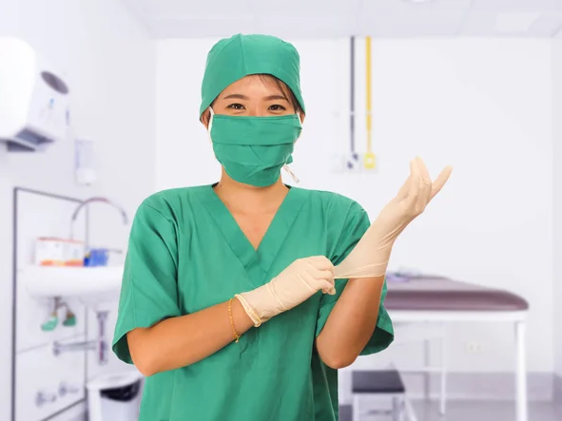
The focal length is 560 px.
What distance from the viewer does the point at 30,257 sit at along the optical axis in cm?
226

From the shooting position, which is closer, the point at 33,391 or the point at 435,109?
the point at 33,391

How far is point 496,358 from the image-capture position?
3755mm

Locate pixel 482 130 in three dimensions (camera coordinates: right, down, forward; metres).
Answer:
(1.39, -0.55, 3.86)

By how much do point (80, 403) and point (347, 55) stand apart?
280 centimetres

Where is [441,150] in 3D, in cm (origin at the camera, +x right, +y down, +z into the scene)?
(111, -41, 386)

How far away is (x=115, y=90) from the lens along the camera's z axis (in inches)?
127

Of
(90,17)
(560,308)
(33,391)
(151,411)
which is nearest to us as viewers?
(151,411)

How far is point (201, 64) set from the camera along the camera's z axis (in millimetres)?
3977

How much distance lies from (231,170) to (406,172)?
3.12m

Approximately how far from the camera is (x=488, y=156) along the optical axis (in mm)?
3841

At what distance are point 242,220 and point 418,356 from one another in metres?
3.13

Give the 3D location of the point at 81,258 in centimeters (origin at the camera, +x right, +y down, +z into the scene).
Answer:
(-88, 21, 246)

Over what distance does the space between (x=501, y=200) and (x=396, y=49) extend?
1280 mm

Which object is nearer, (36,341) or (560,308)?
(36,341)

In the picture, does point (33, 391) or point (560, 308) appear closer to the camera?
point (33, 391)

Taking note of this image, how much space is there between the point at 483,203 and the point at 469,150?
0.38m

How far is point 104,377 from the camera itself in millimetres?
2698

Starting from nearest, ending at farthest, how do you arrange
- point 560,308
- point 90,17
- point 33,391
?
point 33,391
point 90,17
point 560,308

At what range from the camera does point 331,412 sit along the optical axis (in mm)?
951

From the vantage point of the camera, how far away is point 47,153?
2.39m

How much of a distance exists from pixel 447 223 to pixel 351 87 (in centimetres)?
116

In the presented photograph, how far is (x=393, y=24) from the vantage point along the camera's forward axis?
372cm
